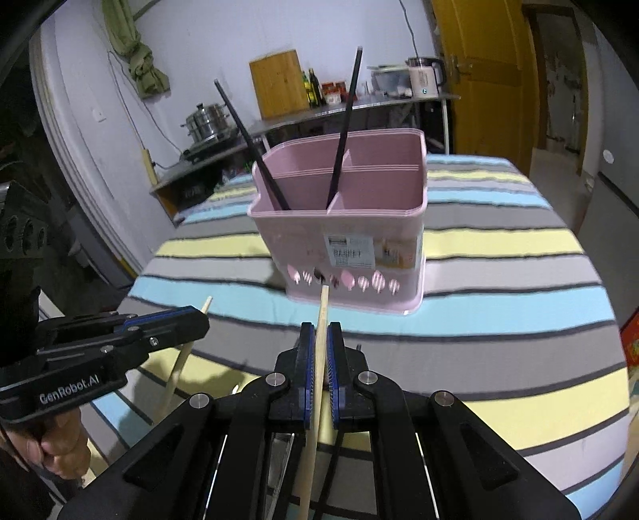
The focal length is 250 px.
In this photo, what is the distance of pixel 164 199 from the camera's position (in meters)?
1.241

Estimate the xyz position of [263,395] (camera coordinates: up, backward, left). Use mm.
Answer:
(-40, -70, 17)

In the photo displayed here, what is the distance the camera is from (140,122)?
103.2 centimetres

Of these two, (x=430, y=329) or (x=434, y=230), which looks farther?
(x=434, y=230)

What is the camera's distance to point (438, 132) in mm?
1217

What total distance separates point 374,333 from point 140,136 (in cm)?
165.4

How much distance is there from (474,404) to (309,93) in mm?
1635

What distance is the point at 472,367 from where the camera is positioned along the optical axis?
15.8 centimetres

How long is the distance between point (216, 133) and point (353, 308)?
1315 mm

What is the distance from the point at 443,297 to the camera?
0.213 metres

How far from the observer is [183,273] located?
35.5 cm

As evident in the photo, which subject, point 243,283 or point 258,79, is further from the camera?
point 258,79

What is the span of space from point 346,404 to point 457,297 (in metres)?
0.187

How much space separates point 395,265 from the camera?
7.17 inches

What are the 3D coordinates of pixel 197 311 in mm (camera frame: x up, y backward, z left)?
(-25, -134, 72)

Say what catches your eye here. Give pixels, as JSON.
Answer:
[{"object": "yellow door", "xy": [479, 80]}]

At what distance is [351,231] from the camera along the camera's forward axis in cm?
17.2

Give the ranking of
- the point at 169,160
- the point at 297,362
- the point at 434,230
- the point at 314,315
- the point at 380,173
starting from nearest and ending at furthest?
the point at 297,362
the point at 380,173
the point at 314,315
the point at 434,230
the point at 169,160
